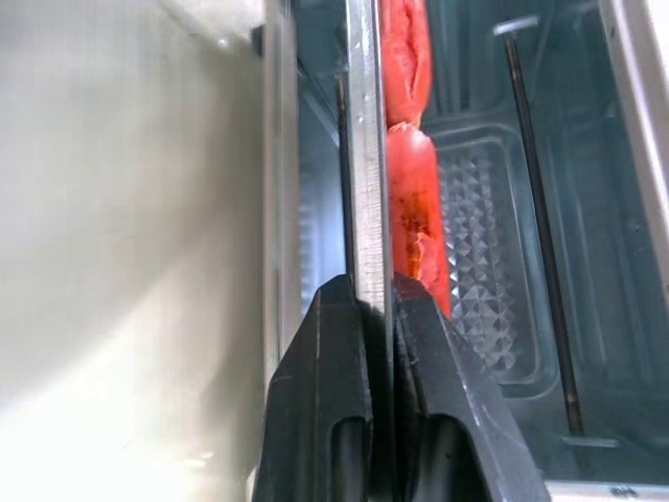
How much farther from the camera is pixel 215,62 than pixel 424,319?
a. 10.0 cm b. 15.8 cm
b. 15.8 cm

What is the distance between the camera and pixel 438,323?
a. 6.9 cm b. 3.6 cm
a. 6.9 cm

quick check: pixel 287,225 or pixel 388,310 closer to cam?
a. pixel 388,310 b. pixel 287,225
a. pixel 388,310

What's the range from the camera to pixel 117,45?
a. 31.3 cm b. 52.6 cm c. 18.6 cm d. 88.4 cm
c. 18.6 cm

